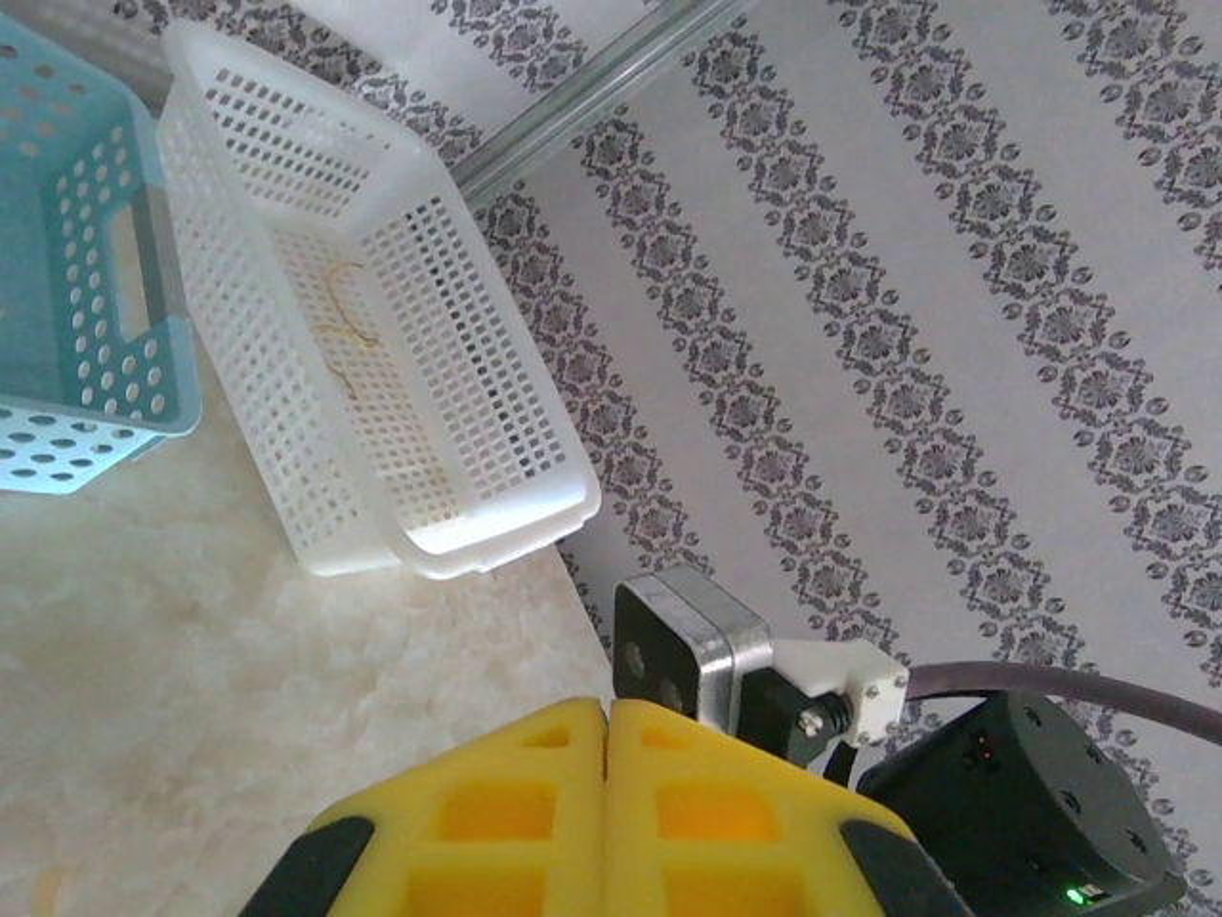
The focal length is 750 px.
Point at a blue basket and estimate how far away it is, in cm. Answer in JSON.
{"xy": [96, 390], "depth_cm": 35.4}
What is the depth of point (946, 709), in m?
0.672
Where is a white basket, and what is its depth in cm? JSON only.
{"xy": [422, 447], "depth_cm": 60.1}
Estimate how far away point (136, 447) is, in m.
0.323
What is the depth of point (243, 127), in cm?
48.8
